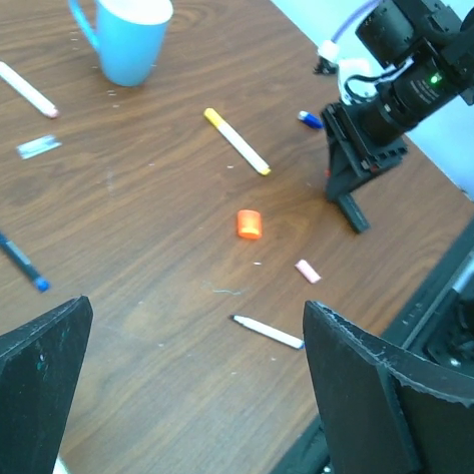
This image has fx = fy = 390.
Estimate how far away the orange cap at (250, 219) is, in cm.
47.4
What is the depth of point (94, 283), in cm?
38.6
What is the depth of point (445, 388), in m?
0.073
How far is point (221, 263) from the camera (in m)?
0.445
